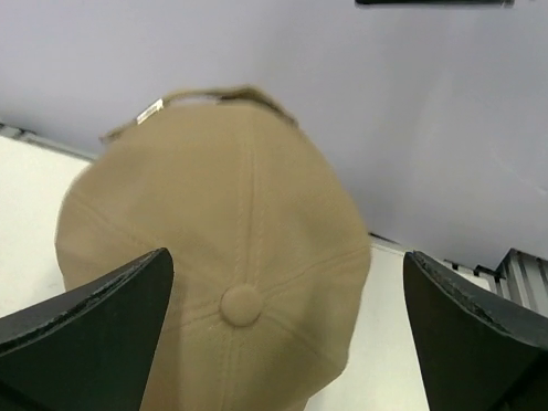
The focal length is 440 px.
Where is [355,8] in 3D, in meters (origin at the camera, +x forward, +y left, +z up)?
(0.431, -0.082, 0.198)

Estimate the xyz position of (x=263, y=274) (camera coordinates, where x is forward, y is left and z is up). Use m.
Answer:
(0.178, 0.004, -0.028)

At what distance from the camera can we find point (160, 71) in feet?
1.732

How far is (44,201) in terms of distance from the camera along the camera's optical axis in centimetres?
49.3

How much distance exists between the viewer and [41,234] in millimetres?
459

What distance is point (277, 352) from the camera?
0.185 metres

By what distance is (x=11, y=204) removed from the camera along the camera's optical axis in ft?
1.577

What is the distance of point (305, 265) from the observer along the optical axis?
19.1 centimetres

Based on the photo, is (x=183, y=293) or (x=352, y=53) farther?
(x=352, y=53)

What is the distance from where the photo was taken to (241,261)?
175 mm

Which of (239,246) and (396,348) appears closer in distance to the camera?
(239,246)

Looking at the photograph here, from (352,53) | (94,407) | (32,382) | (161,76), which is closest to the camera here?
(32,382)

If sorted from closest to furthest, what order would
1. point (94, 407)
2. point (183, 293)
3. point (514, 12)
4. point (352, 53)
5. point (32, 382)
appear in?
1. point (32, 382)
2. point (94, 407)
3. point (183, 293)
4. point (514, 12)
5. point (352, 53)

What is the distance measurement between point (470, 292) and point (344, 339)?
12.4 cm

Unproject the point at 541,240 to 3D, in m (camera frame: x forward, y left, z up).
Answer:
(0.551, -0.357, -0.046)

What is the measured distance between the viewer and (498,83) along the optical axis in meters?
0.443

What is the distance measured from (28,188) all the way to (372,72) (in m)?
0.405

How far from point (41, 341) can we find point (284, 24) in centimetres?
44.1

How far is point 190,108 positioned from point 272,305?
10.9 cm

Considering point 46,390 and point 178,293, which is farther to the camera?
point 178,293

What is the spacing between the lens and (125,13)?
494mm

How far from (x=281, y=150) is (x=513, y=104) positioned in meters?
0.365

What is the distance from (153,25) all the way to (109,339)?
46.5 cm
